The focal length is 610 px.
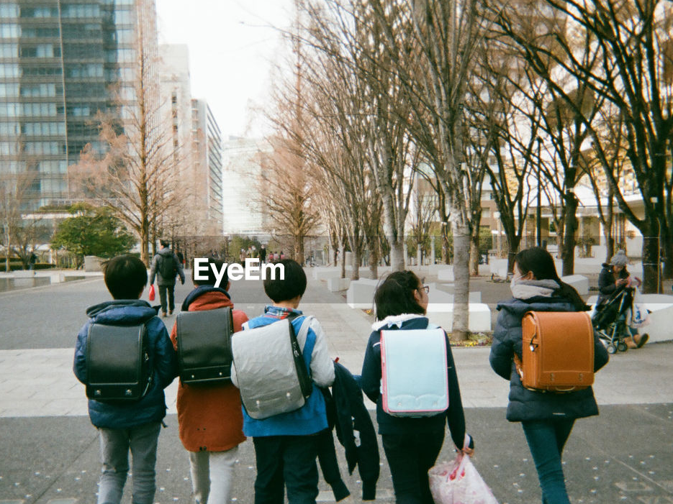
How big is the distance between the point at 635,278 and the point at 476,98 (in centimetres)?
953

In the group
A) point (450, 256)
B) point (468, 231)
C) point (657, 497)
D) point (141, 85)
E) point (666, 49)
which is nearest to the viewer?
point (657, 497)

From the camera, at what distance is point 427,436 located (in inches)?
122

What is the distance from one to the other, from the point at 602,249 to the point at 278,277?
4871 cm

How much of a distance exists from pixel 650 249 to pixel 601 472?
1213 centimetres

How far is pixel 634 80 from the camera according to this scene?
14.7 m

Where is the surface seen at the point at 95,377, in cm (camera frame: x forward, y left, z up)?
(313, 127, -66)

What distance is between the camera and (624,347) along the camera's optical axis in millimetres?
9826

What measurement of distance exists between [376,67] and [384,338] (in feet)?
30.3

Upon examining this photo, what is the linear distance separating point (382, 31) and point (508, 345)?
8738 mm

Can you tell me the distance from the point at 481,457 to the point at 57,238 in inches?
1971

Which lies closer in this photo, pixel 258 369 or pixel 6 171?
pixel 258 369

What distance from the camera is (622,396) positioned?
7.00 meters

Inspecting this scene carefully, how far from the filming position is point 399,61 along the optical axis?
1062 cm

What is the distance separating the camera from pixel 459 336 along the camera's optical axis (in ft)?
34.6

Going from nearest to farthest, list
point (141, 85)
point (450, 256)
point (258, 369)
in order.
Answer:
point (258, 369) < point (141, 85) < point (450, 256)

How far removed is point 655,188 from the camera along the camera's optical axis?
15.6 metres

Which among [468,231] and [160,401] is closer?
[160,401]

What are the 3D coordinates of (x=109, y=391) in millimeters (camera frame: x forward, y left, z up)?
(3126, 1192, -733)

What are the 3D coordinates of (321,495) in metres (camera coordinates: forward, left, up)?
(4.31, 0.11, -1.75)

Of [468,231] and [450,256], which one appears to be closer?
[468,231]

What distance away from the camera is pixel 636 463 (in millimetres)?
4828

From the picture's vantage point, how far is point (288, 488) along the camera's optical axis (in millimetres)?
3136
